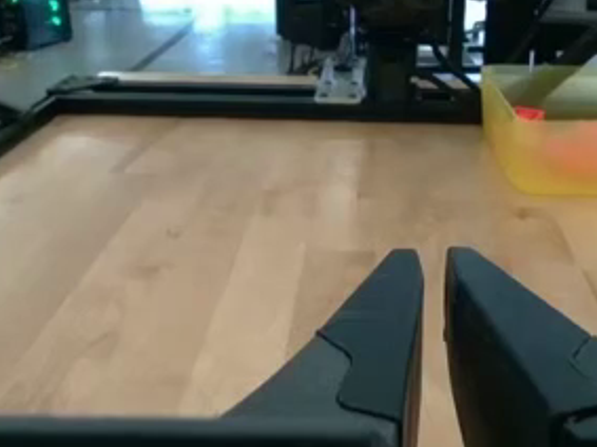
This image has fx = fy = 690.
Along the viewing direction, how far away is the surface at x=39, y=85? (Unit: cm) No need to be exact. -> 349 cm.
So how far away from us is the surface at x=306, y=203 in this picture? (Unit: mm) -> 548 mm.
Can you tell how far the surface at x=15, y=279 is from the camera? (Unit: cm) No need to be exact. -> 46 cm.
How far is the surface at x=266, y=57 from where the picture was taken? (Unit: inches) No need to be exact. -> 148 in.
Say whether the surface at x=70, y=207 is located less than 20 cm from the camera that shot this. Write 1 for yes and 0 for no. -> 0
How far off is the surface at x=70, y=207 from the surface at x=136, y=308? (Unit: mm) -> 163 mm.
